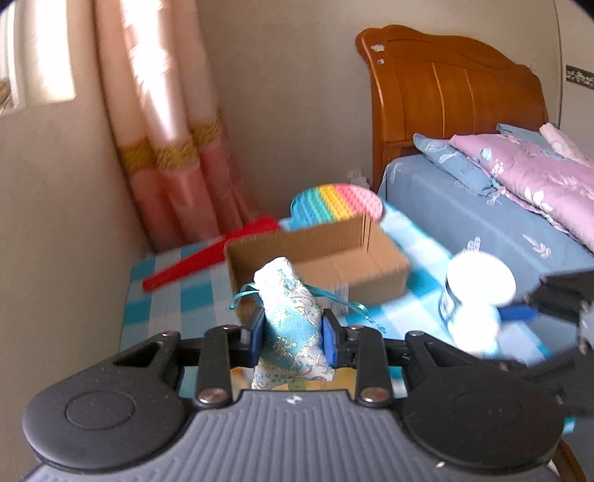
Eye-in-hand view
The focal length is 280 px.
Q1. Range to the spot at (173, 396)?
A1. Approximately 0.056 meters

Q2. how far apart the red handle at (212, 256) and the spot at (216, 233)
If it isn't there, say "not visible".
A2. Approximately 0.154 meters

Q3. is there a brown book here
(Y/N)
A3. N

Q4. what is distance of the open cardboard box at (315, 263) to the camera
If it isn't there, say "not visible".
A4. Approximately 0.453 meters

